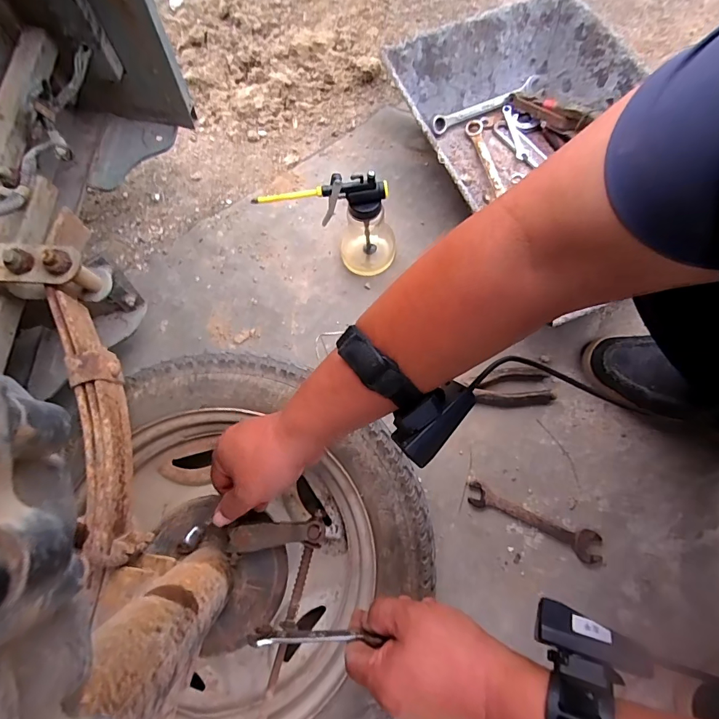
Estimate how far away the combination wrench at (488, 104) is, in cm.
67.4
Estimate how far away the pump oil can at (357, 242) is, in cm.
54.8
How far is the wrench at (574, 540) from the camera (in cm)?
49.5
